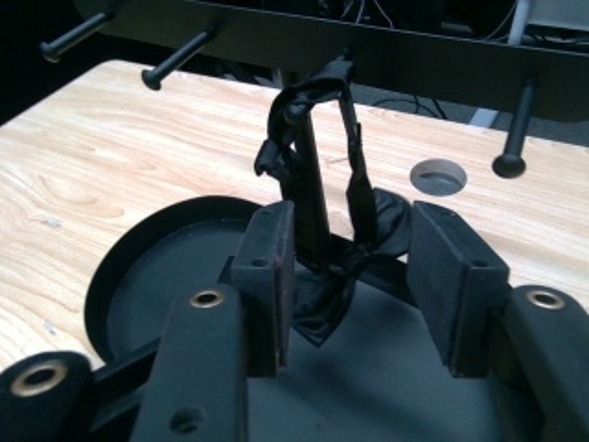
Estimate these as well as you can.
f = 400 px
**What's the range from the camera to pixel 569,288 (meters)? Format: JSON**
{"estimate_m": 0.262}

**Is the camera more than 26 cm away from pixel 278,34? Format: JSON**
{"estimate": false}

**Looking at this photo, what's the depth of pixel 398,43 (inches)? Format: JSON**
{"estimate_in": 5.4}

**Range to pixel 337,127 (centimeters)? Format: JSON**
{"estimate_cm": 42.7}

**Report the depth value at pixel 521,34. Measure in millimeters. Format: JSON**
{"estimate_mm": 1303}

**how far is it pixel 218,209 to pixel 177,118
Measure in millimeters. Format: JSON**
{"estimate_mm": 198}

